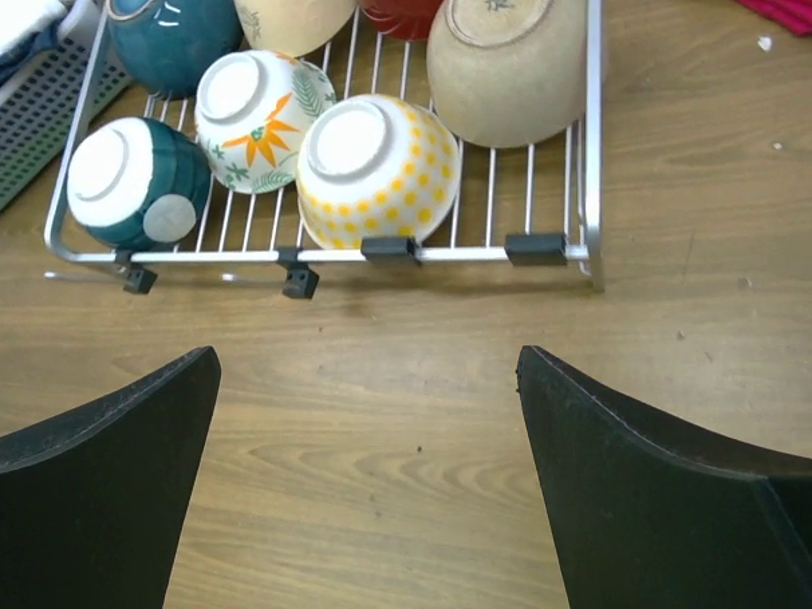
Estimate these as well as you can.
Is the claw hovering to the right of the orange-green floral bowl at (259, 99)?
yes

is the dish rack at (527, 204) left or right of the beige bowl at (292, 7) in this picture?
right

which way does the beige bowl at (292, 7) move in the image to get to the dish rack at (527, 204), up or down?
down

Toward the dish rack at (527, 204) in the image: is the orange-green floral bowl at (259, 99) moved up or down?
down

